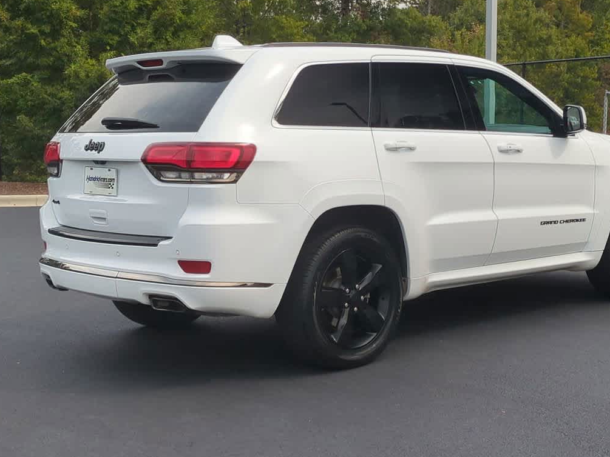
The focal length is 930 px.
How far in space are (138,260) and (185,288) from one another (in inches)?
14.8

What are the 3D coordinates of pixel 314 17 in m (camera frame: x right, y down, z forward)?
(0.43, -9.18, 40.25)

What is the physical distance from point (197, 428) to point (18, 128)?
1692cm

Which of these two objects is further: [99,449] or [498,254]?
[498,254]

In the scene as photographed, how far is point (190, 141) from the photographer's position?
502 cm

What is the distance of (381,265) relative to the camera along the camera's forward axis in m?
5.65

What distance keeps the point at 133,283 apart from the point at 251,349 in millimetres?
1275

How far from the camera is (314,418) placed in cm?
469

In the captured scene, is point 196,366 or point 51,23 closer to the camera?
point 196,366

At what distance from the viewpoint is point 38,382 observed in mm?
5455

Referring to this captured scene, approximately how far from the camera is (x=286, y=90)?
5.36 metres

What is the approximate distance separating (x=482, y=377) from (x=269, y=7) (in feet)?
111

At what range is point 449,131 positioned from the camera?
6.10 meters

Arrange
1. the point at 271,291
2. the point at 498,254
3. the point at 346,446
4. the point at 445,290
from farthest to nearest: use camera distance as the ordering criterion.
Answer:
1. the point at 445,290
2. the point at 498,254
3. the point at 271,291
4. the point at 346,446

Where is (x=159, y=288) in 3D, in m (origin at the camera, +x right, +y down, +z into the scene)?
(-0.78, 0.33, 5.05)

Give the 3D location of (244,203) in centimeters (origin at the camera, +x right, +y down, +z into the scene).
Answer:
(-32, -13, 501)

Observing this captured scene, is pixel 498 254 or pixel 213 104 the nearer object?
pixel 213 104

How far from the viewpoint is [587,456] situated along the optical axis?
408 centimetres

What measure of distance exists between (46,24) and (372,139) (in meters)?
14.9

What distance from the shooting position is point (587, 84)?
60945mm

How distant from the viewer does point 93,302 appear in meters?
7.80

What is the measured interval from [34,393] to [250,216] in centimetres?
157

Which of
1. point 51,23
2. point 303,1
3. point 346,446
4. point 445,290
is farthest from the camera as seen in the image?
point 303,1
